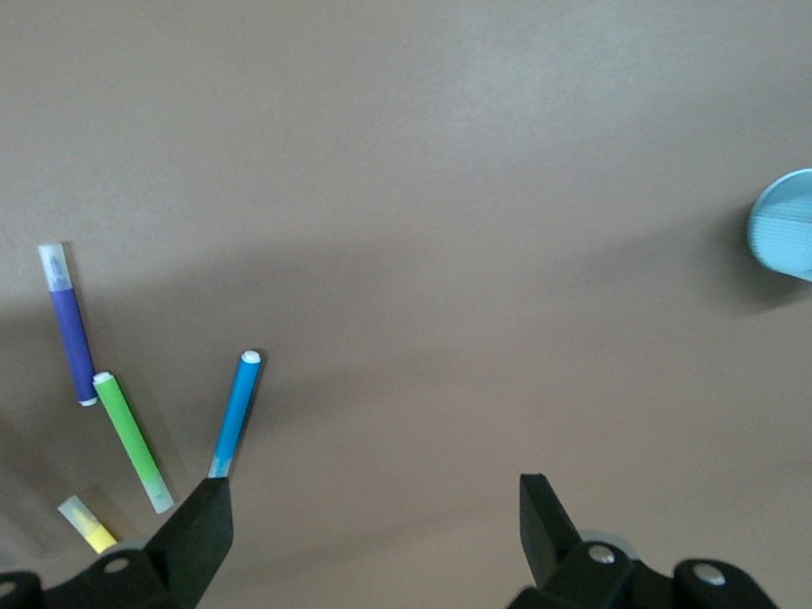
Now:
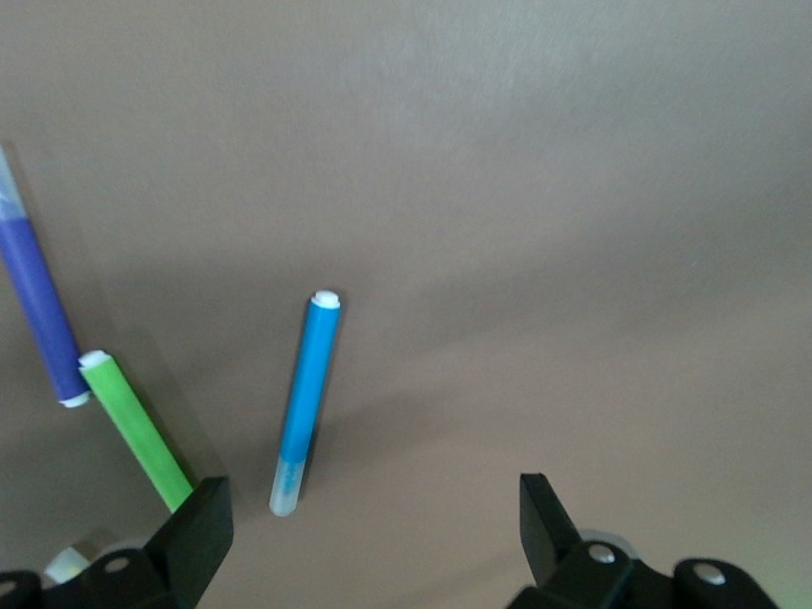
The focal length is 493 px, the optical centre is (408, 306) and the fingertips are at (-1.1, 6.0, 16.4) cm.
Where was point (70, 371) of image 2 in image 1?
[87, 383]
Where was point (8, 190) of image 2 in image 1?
[62, 272]
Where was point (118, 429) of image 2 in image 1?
[112, 422]
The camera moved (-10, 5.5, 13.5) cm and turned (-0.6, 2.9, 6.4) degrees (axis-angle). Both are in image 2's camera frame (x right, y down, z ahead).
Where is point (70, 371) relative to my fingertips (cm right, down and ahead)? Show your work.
In image 1: (87, 383)
Lens distortion: small
Without the rotation = (87, 383) rotated by (0.6, -2.9, -6.4) degrees = (62, 418)
Shift in y = 418 - 371 = 47 px
Pixels from centre = 418 - 306 = 112 px
Depth = (focal length * move down - pixels from centre * move ahead) / shift = (493 * 5.5 - 112 * 13.5) / 47 = (2711.5 - 1512) / 47 = 1199.5 / 47 = 25.5 cm
Right of the camera: about -17.7 cm
Down from the camera: about 3.4 cm
From the fingertips = (right, down, depth) - fingertips = (-17.7, 3.4, 25.5) - (-1.1, 6.0, 16.4) = (-16.6, -2.6, 9.1) cm
Between the fingers? no
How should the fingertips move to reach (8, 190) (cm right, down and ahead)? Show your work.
In image 1: (62, 272)
Lens distortion: small
Without the rotation = (62, 272) rotated by (0.6, -2.9, -6.4) degrees = (21, 307)
Shift in y = 307 - 190 = 117 px
Pixels from centre = 307 - 306 = 1 px
Depth = (focal length * move down - pixels from centre * move ahead) / shift = (493 * 5.5 - 1 * 13.5) / 117 = (2711.5 - 13.5) / 117 = 2698 / 117 = 23.1 cm
Right of the camera: about -19.0 cm
Down from the camera: about -5.5 cm
From the fingertips = (right, down, depth) - fingertips = (-19.0, -5.5, 23.1) - (-1.1, 6.0, 16.4) = (-17.9, -11.5, 6.7) cm
Between the fingers? no
